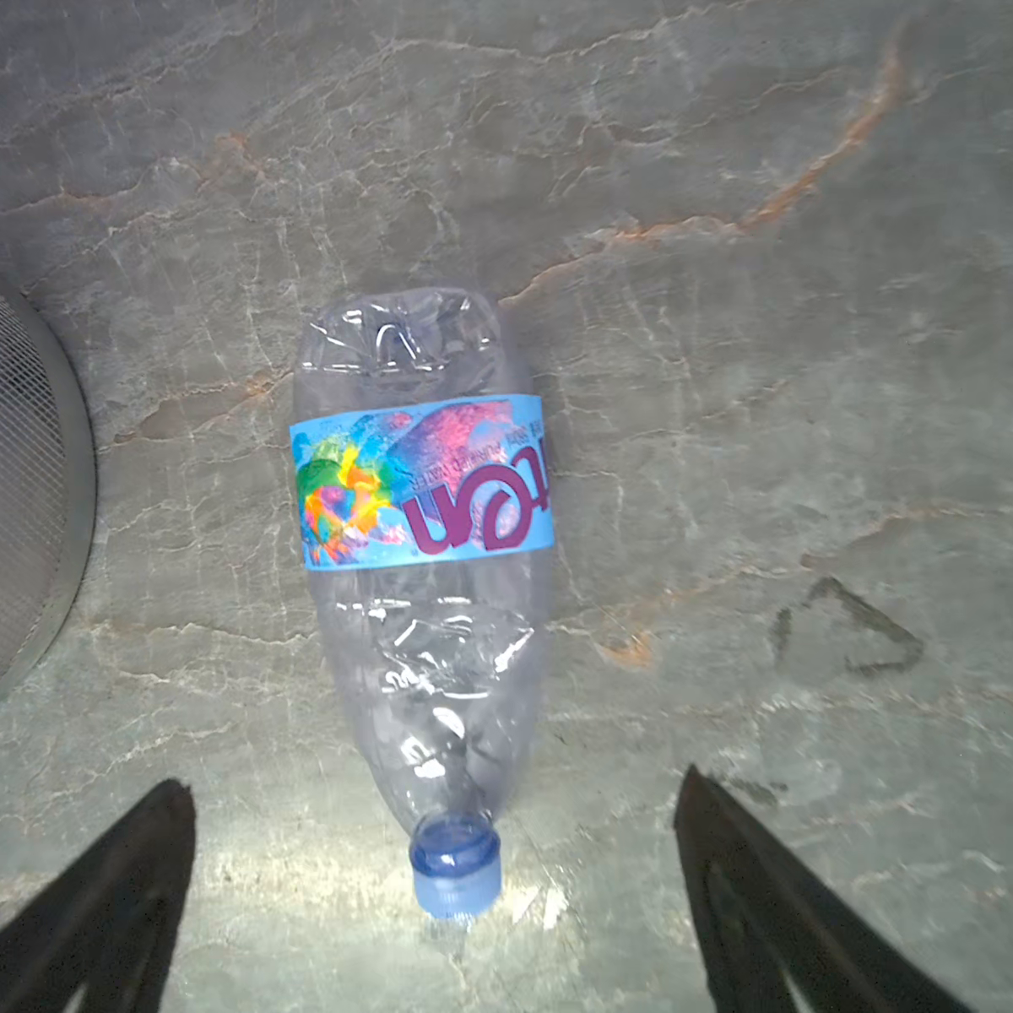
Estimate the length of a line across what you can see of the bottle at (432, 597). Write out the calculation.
True size ≈ 19.2 cm
Endpoints: (401, 292), (466, 915)
Apparent size = √((466 − 401)² + (915 − 292)²) = 626 px
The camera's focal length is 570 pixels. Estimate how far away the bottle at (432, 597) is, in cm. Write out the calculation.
Depth = focal length × true size ÷ apparent size = 570 × 19.2 ÷ 626 = 17.5 cm
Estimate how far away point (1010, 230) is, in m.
0.198
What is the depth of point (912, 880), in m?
0.201
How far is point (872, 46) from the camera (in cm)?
20.6
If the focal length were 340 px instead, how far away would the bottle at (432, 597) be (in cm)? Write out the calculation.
Depth = focal length × true size ÷ apparent size = 340 × 19.2 ÷ 626 = 10.4 cm
